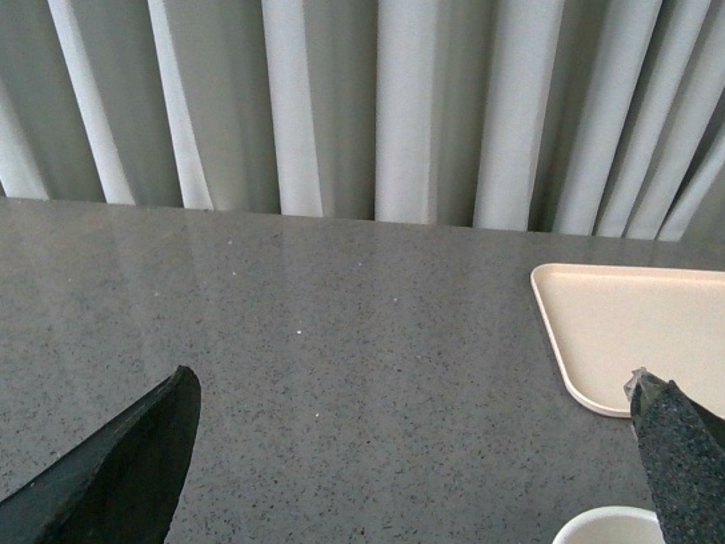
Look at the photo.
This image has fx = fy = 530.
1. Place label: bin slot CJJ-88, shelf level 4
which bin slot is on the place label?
CJJ-88
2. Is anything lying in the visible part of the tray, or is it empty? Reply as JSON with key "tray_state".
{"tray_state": "empty"}
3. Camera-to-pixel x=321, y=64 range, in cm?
61.6 centimeters.
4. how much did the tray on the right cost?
Can't tell from a photo.
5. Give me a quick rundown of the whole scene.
A dark grey speckled tabletop runs back to a pleated light grey curtain. There's a shallow cream tray on the right and part of a pale round-rimmed item at the bottom edge. Two dark gripper fingers poke in from the lower left and right.
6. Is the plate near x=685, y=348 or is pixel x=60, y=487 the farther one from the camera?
The plate near x=685, y=348.
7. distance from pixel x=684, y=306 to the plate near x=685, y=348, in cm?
7.8 centimeters.
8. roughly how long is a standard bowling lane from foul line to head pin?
About 18.3 m (60 ft).
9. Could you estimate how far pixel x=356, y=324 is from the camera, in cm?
52.0 centimeters.
